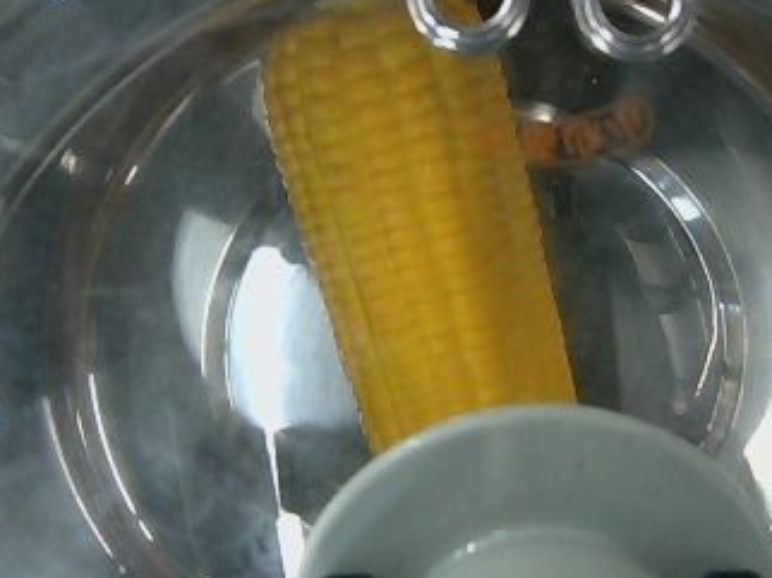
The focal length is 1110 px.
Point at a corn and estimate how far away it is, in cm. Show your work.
Position in the image: (391, 128)
Endpoints: (303, 238), (525, 180)
Span in the image = sqrt((525 - 303)^2 + (238 - 180)^2) = 229 px
Actual span ≈ 4.7 cm
Depth = focal length * actual span / span in the image = 1110 * 4.7 / 229 = 22.8 cm
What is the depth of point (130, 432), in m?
0.259
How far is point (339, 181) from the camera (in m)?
0.215
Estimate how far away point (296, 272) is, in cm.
27.2
